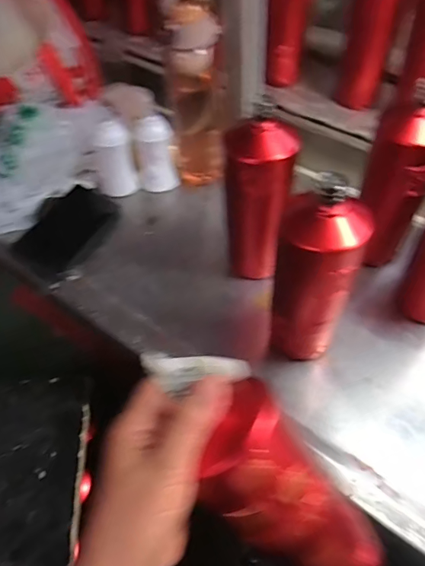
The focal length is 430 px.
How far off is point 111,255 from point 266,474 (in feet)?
1.49

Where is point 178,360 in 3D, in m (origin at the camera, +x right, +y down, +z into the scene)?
(-0.021, 0.051, 0.271)

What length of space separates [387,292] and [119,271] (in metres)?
0.36

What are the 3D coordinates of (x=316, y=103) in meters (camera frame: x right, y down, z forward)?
(0.181, -0.302, 0.814)

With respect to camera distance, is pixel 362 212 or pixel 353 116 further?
pixel 353 116

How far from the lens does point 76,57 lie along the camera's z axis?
0.75m

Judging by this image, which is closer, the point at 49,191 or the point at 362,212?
the point at 362,212

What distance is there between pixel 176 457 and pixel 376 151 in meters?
0.42

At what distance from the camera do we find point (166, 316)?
547 millimetres

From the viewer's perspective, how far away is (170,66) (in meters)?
0.63

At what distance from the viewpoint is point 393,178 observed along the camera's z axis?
509 millimetres

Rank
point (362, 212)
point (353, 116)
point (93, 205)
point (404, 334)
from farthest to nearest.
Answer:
1. point (353, 116)
2. point (93, 205)
3. point (404, 334)
4. point (362, 212)

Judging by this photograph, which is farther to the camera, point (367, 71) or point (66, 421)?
point (367, 71)

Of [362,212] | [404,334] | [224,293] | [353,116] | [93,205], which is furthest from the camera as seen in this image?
[353,116]

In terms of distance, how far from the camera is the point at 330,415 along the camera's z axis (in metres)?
0.48

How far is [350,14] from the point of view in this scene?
76.2 cm

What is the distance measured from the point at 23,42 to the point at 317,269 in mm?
590

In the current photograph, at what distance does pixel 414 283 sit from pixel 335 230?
0.18 meters

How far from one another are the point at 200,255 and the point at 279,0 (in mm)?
457

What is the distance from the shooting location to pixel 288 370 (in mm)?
505

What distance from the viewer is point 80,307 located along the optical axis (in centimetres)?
56.6

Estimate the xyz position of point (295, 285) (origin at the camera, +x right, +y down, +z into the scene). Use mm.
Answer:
(81, 6, 423)

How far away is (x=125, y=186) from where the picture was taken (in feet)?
2.40
